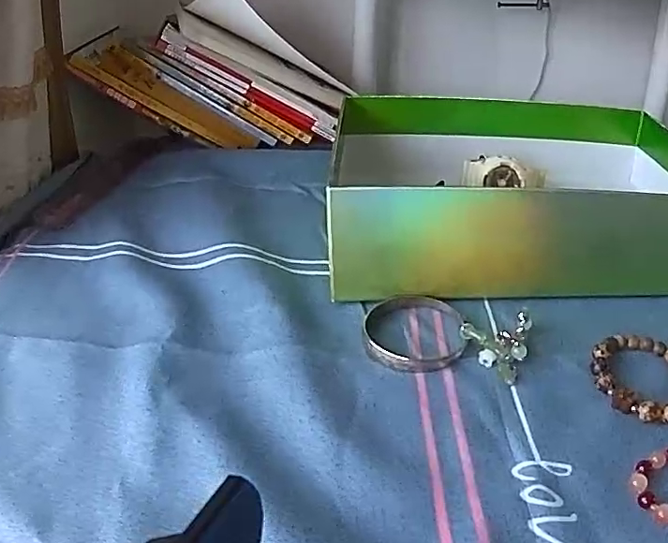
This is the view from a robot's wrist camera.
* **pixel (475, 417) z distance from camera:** 26 cm.
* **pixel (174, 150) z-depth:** 58 cm.
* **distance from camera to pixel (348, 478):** 23 cm.
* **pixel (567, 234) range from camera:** 31 cm.
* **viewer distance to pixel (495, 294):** 33 cm.
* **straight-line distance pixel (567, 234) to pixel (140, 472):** 26 cm.
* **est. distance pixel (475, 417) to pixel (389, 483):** 6 cm.
